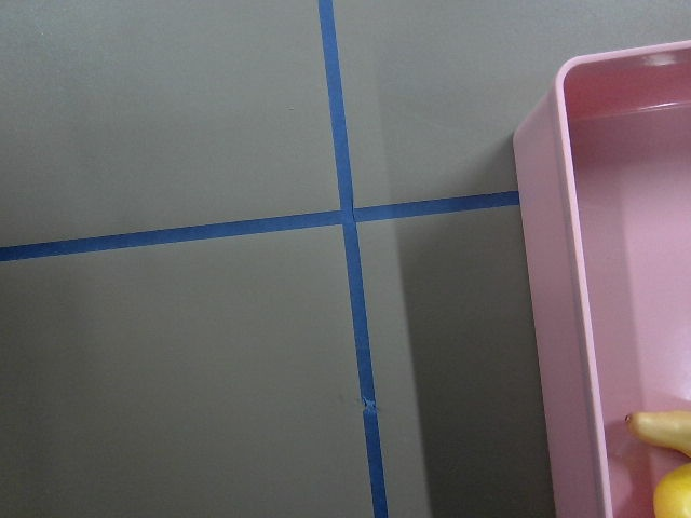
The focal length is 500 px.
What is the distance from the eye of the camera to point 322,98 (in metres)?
0.350

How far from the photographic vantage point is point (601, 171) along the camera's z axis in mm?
343

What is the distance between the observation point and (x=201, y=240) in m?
0.355

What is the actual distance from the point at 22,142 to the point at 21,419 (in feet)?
0.654

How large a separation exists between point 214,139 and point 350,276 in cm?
13.6

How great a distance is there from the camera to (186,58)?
13.88 inches

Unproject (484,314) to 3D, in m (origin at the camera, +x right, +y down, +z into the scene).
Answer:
(0.096, 0.037, 0.351)

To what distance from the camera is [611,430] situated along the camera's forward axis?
13.59 inches

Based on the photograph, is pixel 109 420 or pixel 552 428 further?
pixel 109 420

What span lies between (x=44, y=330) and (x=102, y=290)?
51 mm

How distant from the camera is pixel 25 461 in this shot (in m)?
0.363

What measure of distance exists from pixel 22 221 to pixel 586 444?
0.392m

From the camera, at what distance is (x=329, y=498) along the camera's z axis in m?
0.357

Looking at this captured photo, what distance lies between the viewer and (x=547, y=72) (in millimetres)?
346

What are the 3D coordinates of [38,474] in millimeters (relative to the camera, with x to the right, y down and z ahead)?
(-224, 154, 363)

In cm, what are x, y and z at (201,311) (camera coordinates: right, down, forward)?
(-10.3, 3.5, 35.7)

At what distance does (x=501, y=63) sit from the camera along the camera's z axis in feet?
1.136

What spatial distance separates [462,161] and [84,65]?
0.902 feet

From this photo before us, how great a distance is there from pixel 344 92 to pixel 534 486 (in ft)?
1.006
